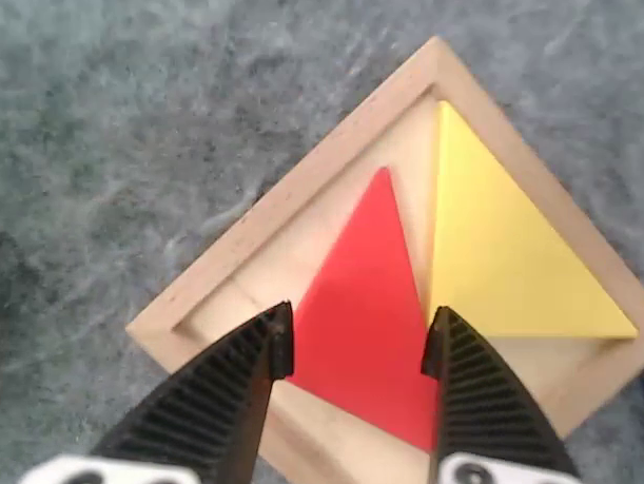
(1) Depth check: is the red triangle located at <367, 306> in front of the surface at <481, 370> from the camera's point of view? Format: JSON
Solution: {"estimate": false}
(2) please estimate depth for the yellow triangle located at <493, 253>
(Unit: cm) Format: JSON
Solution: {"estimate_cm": 14.7}
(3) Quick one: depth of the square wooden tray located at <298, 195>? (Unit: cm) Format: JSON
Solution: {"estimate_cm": 14.5}
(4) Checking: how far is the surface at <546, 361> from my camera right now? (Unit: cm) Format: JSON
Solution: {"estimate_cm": 16.2}
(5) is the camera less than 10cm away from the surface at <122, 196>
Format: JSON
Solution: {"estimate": false}
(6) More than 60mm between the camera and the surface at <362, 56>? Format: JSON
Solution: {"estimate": true}
